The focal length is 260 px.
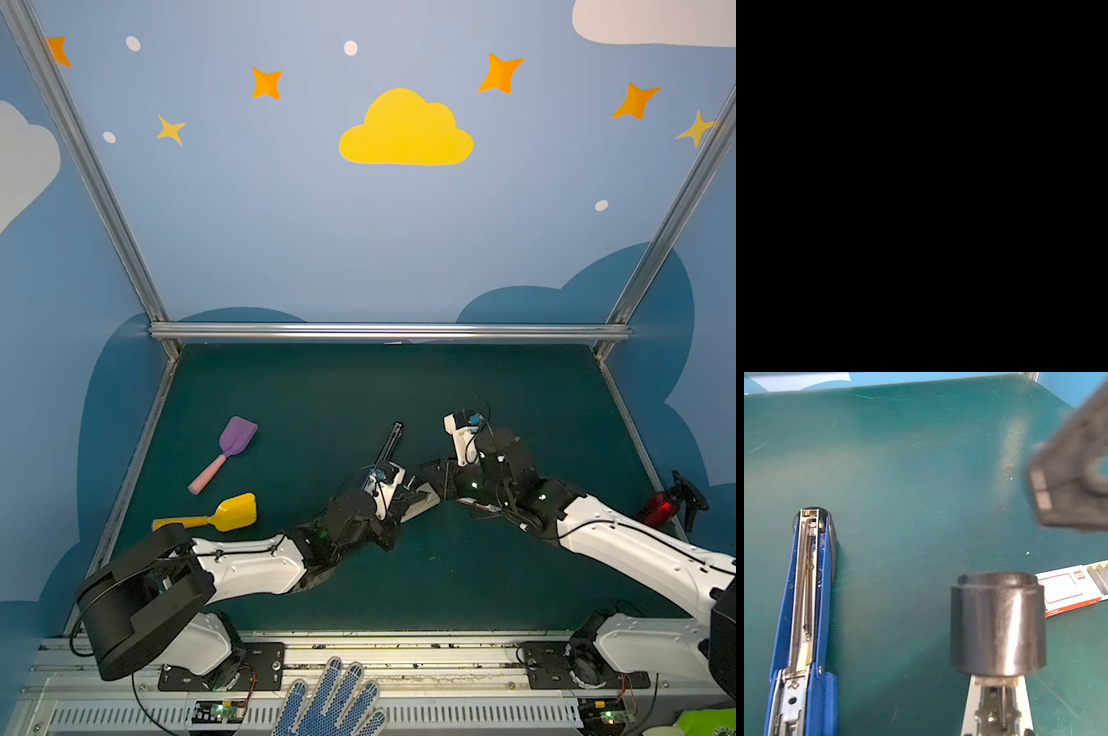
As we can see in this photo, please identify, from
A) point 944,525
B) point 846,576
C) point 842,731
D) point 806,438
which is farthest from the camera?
point 806,438

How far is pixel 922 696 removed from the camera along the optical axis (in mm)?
181

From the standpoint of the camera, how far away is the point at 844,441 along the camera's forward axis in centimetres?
38.9

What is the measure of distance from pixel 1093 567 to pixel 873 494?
9.81 inches

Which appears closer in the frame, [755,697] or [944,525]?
[755,697]

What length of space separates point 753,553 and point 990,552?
20.4cm

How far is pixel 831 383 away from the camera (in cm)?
48.3

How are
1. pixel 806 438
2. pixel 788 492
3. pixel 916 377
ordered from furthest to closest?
pixel 916 377 → pixel 806 438 → pixel 788 492

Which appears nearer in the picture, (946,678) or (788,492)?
(946,678)

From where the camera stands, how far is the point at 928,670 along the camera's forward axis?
193 mm

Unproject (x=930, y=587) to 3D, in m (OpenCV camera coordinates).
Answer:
(0.005, 0.029, 0.239)

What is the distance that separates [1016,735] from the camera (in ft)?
0.216

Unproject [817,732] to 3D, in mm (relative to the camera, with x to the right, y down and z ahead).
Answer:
(-59, 94, 159)

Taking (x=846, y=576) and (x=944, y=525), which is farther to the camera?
(x=944, y=525)

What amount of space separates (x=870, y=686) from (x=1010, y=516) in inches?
8.66

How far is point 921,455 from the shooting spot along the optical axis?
1.236 ft

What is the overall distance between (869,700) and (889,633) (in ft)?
0.153

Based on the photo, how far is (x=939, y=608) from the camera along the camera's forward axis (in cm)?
22.6

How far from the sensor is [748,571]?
254 millimetres

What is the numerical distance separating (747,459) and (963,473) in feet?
0.758

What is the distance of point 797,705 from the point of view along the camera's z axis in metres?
0.158

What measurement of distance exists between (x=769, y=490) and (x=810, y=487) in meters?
0.035

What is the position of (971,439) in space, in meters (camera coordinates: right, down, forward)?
(0.073, -0.159, 0.415)
